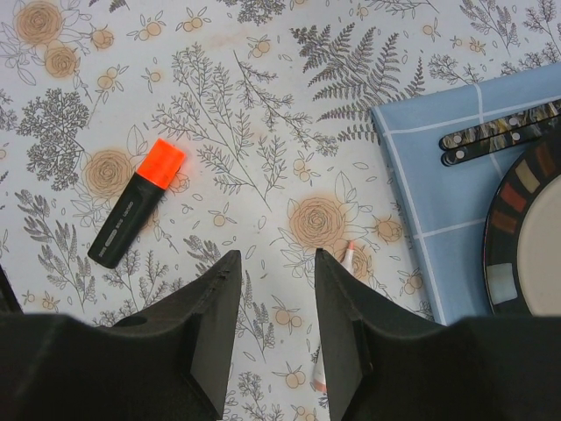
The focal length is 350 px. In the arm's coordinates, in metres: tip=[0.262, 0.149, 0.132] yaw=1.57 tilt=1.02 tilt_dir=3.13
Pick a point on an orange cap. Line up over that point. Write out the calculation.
Orange cap: at (162, 162)
Where the gripper would land: (278, 261)
Offset right in the image ≈ -0.088 m
Offset up in the image ≈ 0.074 m
Image right, in the arm's axes = (cos(yaw), sin(yaw)) = (cos(1.57), sin(1.57)) = (0.001, 1.000)
Image up, in the arm's axes = (-sin(yaw), cos(yaw)) = (-1.000, 0.001)
Move = offset right · image right + offset up · image up = -0.088 · (0.001, 1.000) + 0.074 · (-1.000, 0.001) = (-0.074, -0.088) m
Target = tip + move = (0.262, 0.149) + (-0.074, -0.088) = (0.188, 0.061) m
Length of the move = √((-0.074)² + (-0.088)²) = 0.115 m
Lined up already (within 0.02 m)? 0.115 ≥ 0.02, so no
